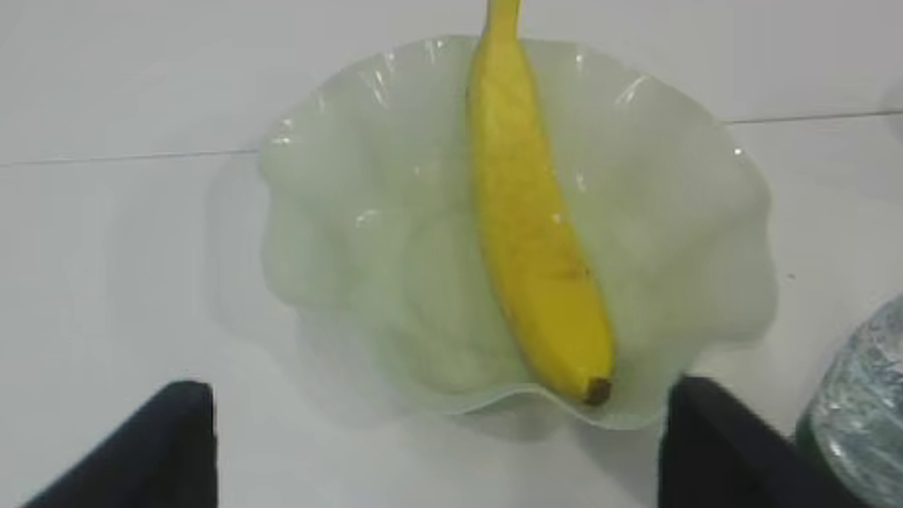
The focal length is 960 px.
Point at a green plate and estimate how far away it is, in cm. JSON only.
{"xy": [696, 206], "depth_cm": 43.1}
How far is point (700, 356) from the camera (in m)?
0.36
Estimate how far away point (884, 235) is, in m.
0.48
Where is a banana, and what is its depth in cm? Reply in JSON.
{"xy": [534, 206], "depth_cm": 42.6}
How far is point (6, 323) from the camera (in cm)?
41.0
